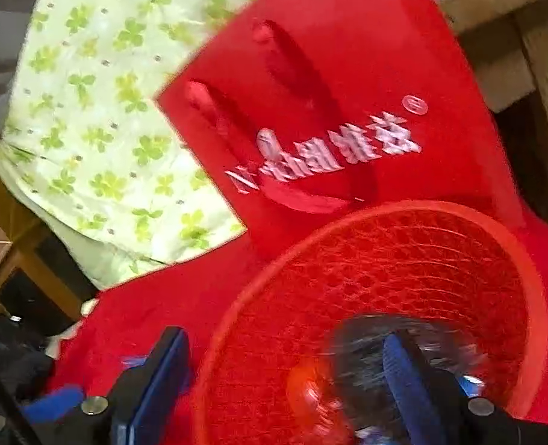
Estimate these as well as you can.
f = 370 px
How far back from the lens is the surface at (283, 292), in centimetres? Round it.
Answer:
Approximately 32 cm.
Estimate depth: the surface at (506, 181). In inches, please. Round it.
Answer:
Approximately 11 in.
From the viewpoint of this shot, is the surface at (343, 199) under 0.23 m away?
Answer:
No.
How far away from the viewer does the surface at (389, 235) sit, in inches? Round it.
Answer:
Approximately 11 in.
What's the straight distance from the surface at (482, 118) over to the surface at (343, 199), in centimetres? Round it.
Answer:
Approximately 16 cm.
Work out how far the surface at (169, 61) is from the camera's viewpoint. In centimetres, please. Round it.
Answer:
Approximately 105 cm.
